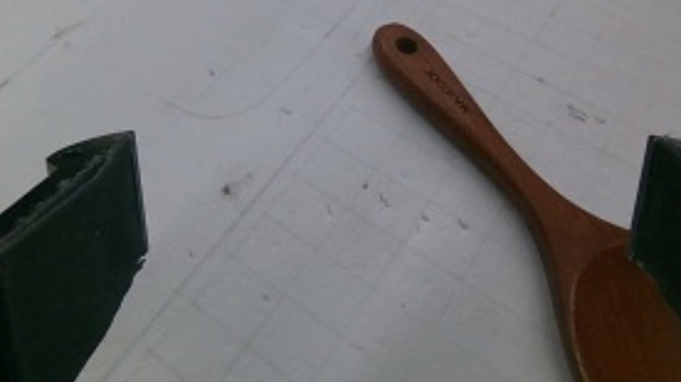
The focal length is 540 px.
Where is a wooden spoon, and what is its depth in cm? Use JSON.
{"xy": [655, 378], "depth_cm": 16.0}
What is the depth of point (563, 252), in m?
0.175
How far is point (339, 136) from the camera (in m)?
0.215
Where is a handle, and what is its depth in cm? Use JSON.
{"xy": [573, 235], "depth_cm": 17.8}
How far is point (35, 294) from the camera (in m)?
0.063
